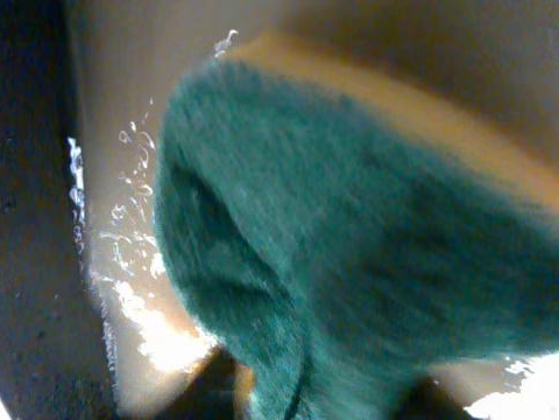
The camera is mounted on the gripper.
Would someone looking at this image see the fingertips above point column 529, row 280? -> no
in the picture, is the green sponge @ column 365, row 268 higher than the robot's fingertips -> yes
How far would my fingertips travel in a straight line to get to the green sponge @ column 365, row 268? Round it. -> 4 cm
